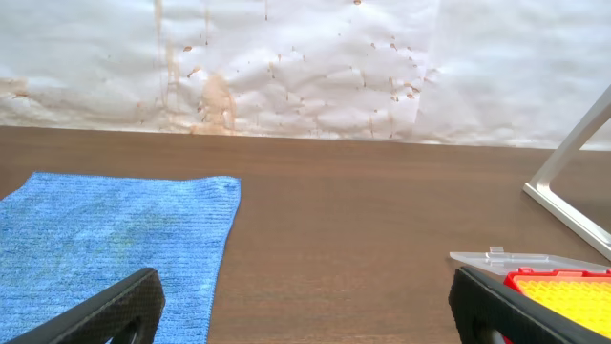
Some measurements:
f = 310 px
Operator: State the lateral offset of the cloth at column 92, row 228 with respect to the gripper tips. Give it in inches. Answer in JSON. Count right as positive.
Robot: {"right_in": -10.0}
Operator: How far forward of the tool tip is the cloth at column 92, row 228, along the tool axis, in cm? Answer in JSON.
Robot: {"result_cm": 20.4}
